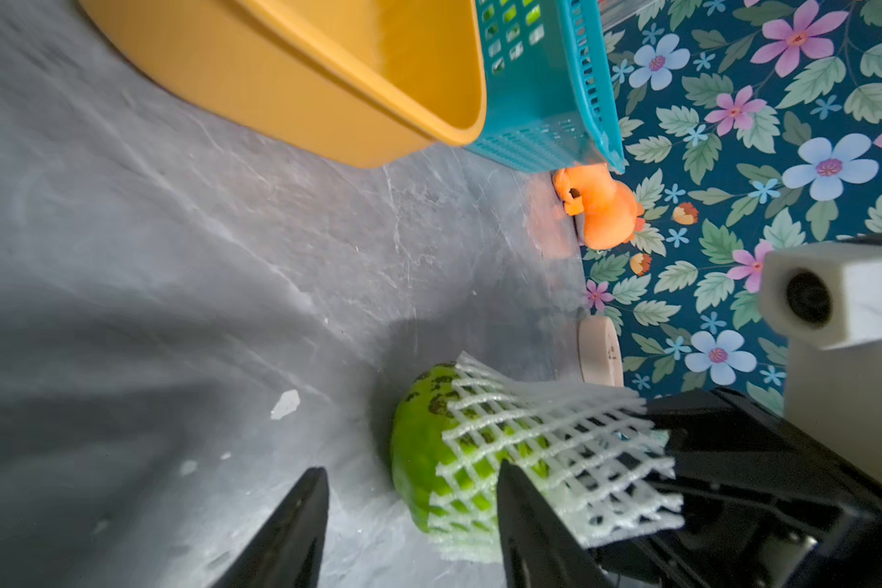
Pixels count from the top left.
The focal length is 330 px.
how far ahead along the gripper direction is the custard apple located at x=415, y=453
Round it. About 4 cm
